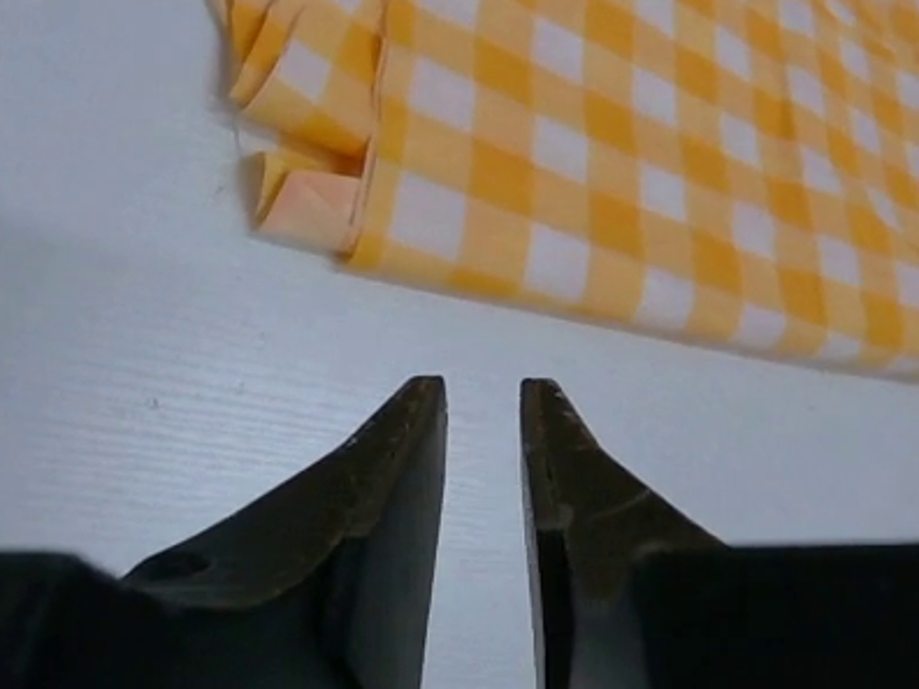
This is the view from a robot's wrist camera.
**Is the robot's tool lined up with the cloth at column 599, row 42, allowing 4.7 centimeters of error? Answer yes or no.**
No

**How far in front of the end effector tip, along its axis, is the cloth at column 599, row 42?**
Approximately 9.6 inches

